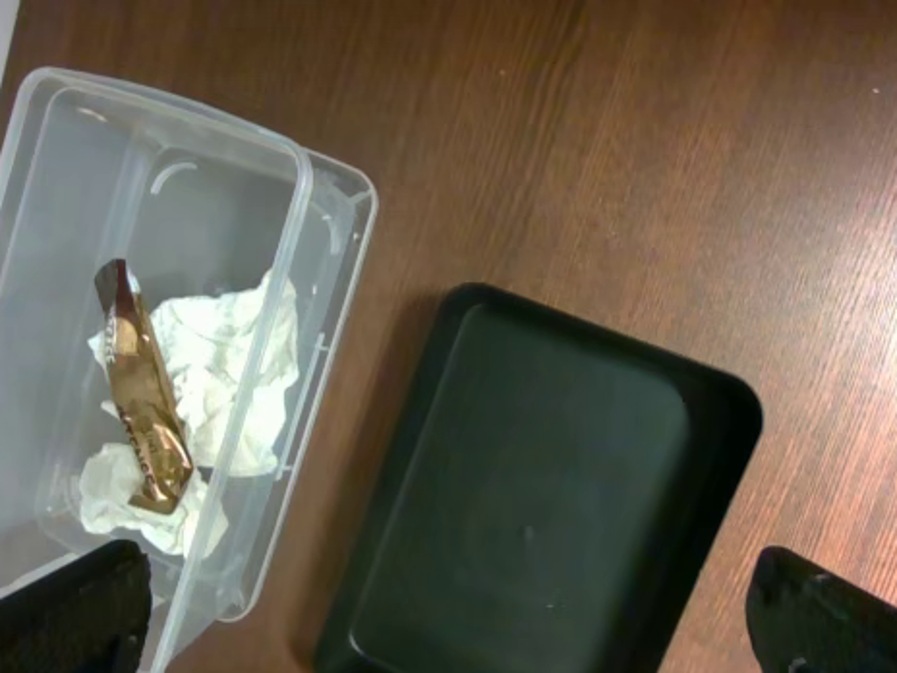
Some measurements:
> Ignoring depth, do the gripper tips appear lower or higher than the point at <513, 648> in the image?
Higher.
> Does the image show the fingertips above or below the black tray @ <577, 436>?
Below.
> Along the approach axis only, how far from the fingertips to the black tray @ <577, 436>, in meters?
About 0.255 meters.
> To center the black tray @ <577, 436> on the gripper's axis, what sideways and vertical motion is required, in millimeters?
79 millimeters right and 138 millimeters down.
